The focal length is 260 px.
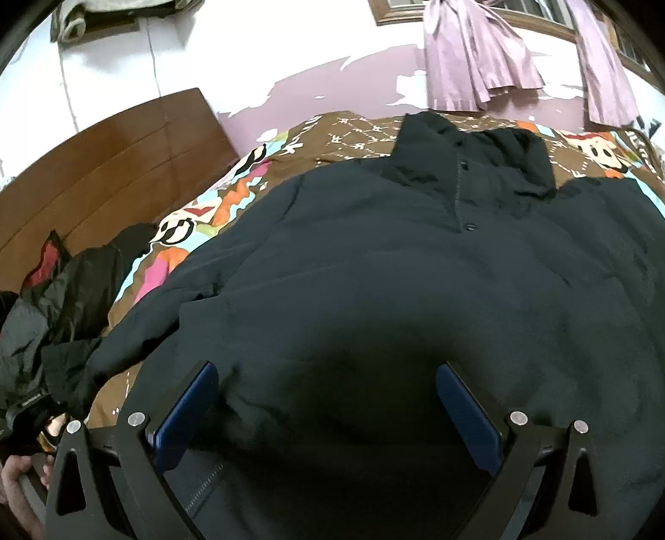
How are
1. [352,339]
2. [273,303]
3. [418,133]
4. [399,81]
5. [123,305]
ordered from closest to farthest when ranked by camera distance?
[352,339]
[273,303]
[418,133]
[123,305]
[399,81]

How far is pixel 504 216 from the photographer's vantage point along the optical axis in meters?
0.23

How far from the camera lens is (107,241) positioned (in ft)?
1.93

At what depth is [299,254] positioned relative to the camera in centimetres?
21.3

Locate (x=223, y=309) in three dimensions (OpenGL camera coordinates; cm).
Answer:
(-7.7, -2.8, -17.2)

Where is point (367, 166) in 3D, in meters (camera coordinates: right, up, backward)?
(0.044, 0.128, -0.303)

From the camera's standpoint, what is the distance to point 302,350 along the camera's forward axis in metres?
0.14

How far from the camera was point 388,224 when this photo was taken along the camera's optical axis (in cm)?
23.4

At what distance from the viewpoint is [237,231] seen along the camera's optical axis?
11.02 inches

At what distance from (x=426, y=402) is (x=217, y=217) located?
602 mm

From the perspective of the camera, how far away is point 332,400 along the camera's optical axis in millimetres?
114

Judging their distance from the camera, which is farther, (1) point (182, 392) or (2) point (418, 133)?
(2) point (418, 133)

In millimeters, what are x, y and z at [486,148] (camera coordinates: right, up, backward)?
(223, 180, -301)

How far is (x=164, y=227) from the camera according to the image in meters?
0.57

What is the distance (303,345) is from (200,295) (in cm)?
11.4

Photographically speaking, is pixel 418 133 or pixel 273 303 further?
pixel 418 133

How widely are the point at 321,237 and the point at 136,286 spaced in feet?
1.39

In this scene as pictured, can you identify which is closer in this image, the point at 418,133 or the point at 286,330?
the point at 286,330

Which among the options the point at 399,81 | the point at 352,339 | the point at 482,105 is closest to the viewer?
the point at 352,339

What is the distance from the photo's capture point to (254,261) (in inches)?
8.67

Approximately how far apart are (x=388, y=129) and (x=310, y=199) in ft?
1.87

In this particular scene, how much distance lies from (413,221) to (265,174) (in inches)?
22.98

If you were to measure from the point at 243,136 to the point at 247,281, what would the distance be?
4.091 feet
